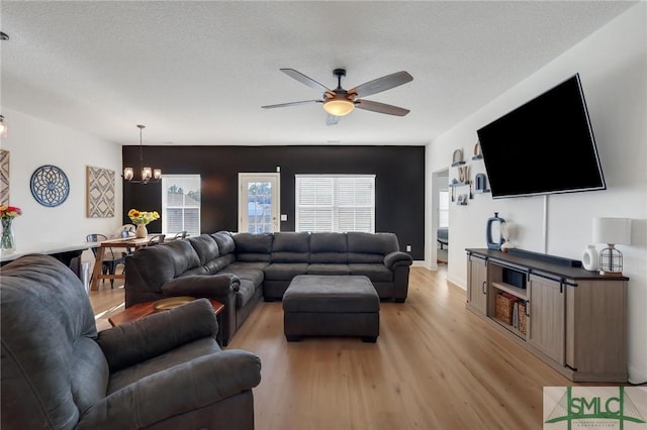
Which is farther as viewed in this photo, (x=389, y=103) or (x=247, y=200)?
(x=247, y=200)

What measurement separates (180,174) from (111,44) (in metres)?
4.47

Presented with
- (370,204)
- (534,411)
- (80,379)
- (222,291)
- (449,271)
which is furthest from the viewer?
(370,204)

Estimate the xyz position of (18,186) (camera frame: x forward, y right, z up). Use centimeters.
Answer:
(446, -451, 43)

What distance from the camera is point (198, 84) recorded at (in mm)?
3461

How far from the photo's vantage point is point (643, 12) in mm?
2152

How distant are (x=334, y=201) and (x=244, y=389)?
18.8ft

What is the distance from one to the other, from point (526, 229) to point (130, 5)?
165 inches

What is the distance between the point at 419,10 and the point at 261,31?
1228 millimetres

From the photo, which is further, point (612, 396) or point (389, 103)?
point (389, 103)

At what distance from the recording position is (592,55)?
2541mm

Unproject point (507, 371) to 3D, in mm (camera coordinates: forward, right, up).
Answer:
(2383, 1458, -1242)

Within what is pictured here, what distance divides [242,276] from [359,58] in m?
2.84

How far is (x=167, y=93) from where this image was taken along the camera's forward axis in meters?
3.73

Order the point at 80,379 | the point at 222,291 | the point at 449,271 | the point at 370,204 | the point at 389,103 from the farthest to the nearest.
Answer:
1. the point at 370,204
2. the point at 449,271
3. the point at 389,103
4. the point at 222,291
5. the point at 80,379

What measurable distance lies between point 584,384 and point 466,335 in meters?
0.97

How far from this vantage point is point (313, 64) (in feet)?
9.77

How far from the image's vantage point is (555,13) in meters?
2.23

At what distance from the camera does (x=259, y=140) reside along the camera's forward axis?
20.8ft

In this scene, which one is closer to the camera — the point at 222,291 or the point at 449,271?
the point at 222,291

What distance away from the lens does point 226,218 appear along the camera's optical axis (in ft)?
22.6

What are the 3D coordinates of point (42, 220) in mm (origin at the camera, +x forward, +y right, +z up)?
(4848, -4510, -89)

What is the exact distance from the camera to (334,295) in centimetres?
297
